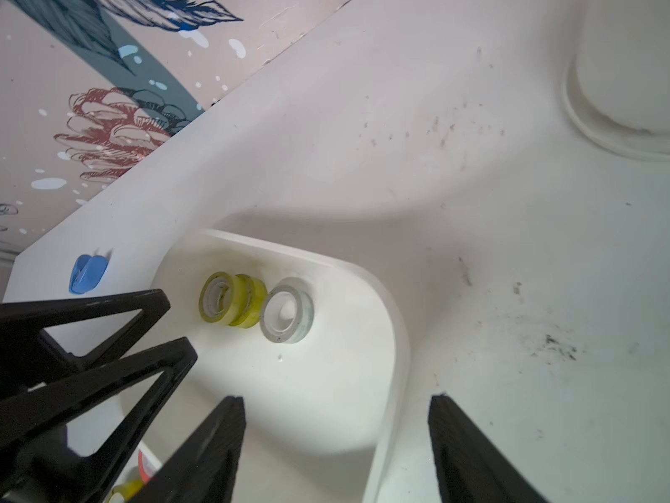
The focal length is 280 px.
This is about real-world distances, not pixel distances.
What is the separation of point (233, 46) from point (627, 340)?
0.545 meters

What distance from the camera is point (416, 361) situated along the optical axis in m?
0.207

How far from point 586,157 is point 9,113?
2.517ft

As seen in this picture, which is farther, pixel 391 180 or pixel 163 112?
pixel 163 112

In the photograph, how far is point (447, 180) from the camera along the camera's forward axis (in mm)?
237

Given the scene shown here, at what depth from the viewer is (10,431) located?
99 mm

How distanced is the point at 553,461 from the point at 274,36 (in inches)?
21.29

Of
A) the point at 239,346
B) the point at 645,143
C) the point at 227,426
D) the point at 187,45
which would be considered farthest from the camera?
the point at 187,45

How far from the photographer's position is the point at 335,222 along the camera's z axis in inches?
10.81

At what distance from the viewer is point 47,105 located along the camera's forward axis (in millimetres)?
455

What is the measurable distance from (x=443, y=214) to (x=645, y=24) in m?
0.134

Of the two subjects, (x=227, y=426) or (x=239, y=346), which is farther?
(x=239, y=346)

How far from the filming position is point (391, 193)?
25.7 centimetres

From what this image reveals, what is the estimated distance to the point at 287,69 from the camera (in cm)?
38.6

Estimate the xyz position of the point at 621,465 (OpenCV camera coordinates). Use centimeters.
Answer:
(14.9, 10.4, 14.9)

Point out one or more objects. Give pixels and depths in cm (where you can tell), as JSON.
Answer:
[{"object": "box wall", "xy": [391, 330]}, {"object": "yellow tape", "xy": [231, 304], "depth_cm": 25.4}]

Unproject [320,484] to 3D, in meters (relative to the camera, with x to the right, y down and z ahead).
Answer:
(-0.011, 0.160, 0.210)

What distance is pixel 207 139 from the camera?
0.426 meters
